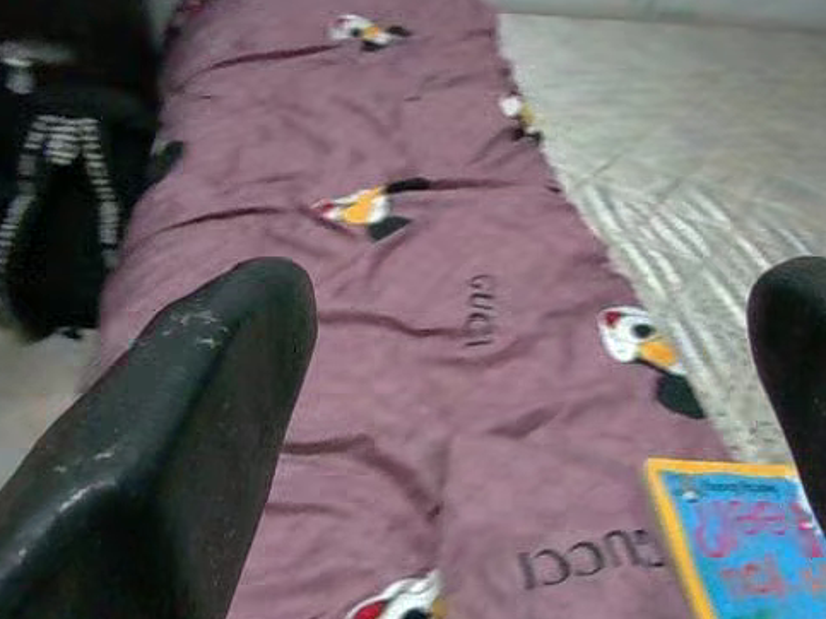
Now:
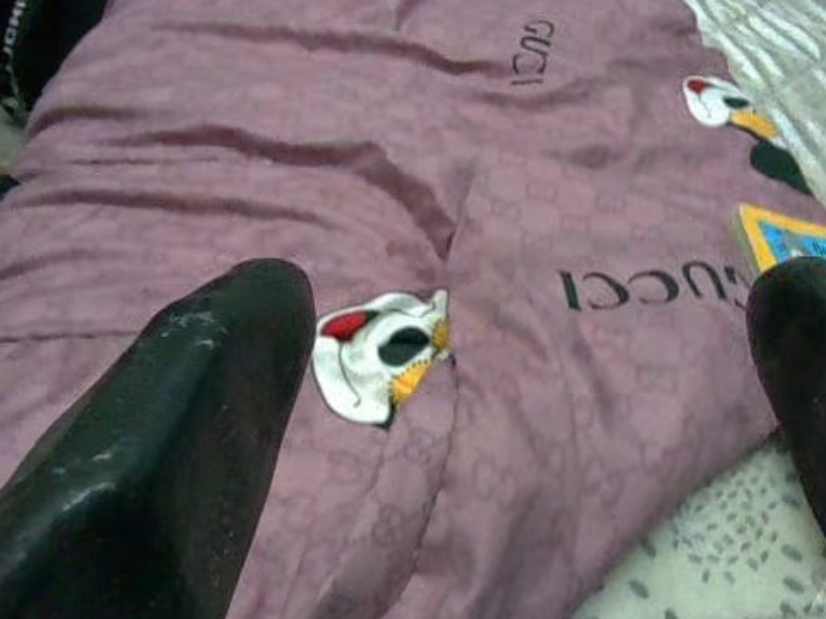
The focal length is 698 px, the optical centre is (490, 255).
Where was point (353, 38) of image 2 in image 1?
[334, 315]
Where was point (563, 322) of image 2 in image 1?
[524, 604]
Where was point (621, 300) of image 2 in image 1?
[564, 574]
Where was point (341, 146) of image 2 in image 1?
[342, 438]
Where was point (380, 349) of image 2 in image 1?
out of view
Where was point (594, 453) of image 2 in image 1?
out of view
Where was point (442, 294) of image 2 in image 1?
[435, 573]
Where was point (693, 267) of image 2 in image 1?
[612, 536]
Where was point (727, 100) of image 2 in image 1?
[636, 327]
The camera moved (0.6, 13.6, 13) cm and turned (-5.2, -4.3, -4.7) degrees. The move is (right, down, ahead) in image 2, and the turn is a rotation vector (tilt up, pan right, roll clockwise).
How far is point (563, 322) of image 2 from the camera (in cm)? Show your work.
Match in image 1: (524, 604)
Lens distortion: small
Corrected for the turn = (524, 604) rotated by (5.2, 4.3, 4.7) degrees = (549, 533)
Disparity in y = 533 − 322 = 211 px
Pixels from centre = 533 − 255 = 278 px
Depth = (focal length × move down − pixels from centre × move ahead) / disparity = (698 × 13.6 − 278 × 13) / 211 = (9492.8 − 3614) / 211 = 5878.8 / 211 = 27.9 cm
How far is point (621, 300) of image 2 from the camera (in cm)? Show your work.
Match in image 1: (564, 574)
Lens distortion: small
Corrected for the turn = (564, 574) rotated by (5.2, 4.3, 4.7) degrees = (591, 510)
Disparity in y = 510 − 300 = 210 px
Pixels from centre = 510 − 255 = 255 px
Depth = (focal length × move down − pixels from centre × move ahead) / disparity = (698 × 13.6 − 255 × 13) / 210 = (9492.8 − 3315) / 210 = 6177.8 / 210 = 29.4 cm
